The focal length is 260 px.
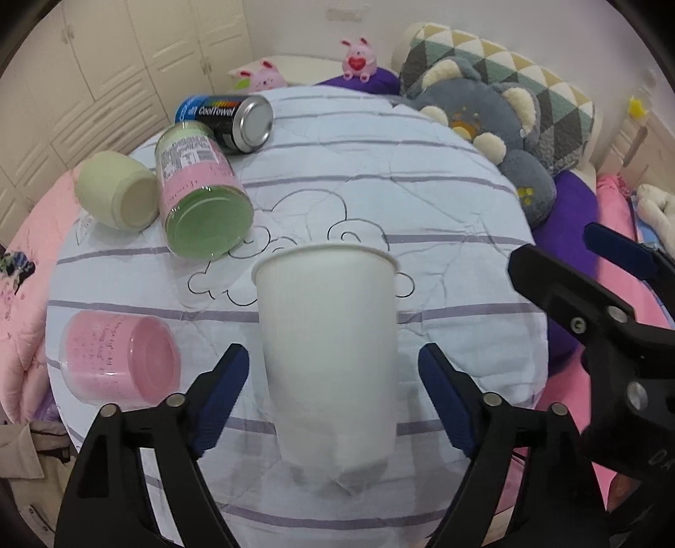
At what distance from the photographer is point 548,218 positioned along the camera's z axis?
43.2cm

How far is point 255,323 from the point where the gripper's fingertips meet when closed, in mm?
56

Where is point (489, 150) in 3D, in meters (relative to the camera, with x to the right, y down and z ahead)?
(0.408, -0.328, 0.526)

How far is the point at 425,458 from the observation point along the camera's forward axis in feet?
0.362

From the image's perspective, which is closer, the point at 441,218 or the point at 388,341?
the point at 388,341

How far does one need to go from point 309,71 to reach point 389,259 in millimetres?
1340

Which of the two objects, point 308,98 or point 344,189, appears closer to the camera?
point 344,189

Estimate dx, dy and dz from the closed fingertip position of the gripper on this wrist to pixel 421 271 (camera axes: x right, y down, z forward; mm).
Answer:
(61, -39, 39)

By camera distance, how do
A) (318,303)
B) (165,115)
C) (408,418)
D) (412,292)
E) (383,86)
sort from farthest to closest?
(165,115), (383,86), (412,292), (408,418), (318,303)

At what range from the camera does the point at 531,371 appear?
0.430 ft

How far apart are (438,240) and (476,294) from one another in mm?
49

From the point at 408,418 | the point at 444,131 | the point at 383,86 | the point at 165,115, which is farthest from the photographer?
the point at 165,115

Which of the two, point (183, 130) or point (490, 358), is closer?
point (490, 358)

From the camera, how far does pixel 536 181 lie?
1.497 feet

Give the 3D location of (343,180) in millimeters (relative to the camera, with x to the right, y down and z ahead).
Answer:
(10, -84, 215)

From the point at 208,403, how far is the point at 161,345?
8.7cm

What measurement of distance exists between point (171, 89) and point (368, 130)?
1816 millimetres

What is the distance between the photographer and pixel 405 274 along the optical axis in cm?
16.9

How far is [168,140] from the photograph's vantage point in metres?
0.174

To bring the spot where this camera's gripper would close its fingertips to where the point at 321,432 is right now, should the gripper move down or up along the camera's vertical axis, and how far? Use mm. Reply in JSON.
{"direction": "down", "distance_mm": 25}

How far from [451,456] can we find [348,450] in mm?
72

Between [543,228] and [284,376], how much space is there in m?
0.620

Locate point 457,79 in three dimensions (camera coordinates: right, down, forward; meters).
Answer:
(0.359, -0.567, 0.517)

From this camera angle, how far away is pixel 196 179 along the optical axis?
0.141 meters

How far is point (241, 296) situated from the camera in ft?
0.552

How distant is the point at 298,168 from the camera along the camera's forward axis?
22.6cm

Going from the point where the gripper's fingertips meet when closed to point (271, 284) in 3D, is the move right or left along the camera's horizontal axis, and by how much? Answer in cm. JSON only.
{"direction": "left", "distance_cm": 2.4}
